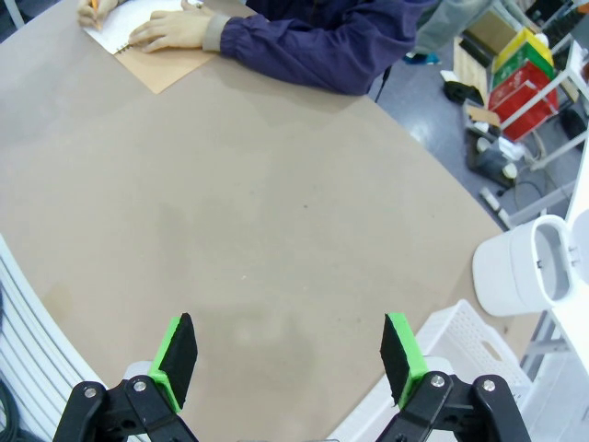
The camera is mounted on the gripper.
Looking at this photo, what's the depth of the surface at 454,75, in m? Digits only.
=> 1.893
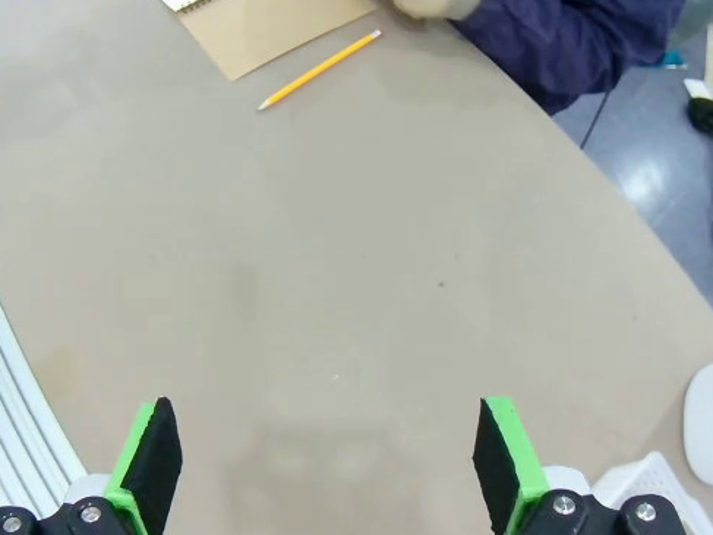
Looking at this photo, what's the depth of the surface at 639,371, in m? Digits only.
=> 0.472
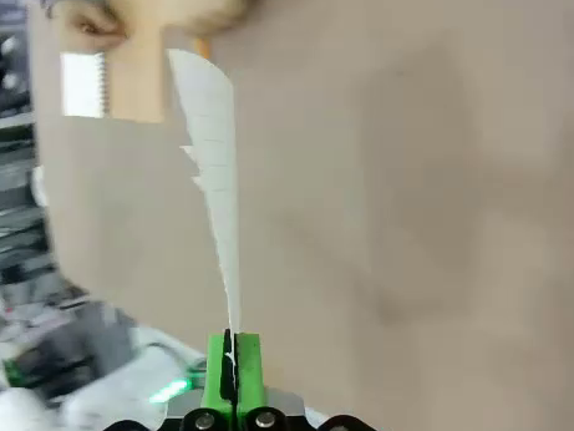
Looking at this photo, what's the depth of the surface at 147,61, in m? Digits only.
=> 0.520
